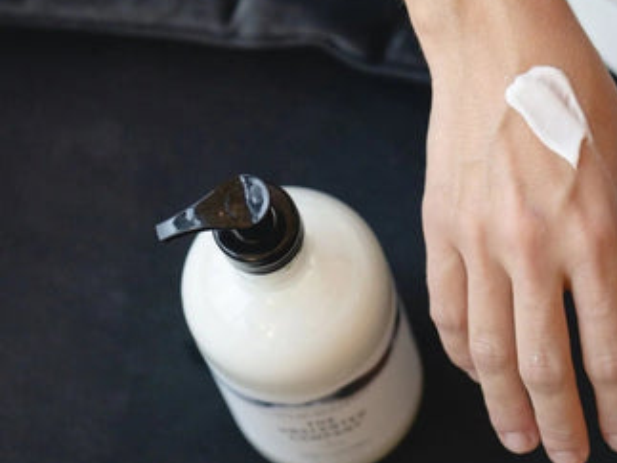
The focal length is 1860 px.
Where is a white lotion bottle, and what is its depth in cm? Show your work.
Pixel: (298, 324)
Edge pixels: (226, 182), (371, 462)
Size in the image = √((371 − 226)² + (462 − 182)²) = 315 px
Real size ≈ 12.0 cm
Distance = focal length × real size ÷ size in the image = 1860 × 12.0 ÷ 315 = 70.9 cm
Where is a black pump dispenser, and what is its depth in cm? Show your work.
Pixel: (243, 222)
Edge pixels: (157, 224), (302, 234)
Size in the image = √((302 − 157)² + (234 − 224)²) = 145 px
Real size ≈ 5.2 cm
Distance = focal length × real size ÷ size in the image = 1860 × 5.2 ÷ 145 = 66.7 cm
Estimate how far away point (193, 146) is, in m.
0.85
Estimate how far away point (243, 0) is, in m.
0.86
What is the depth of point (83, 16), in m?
0.85
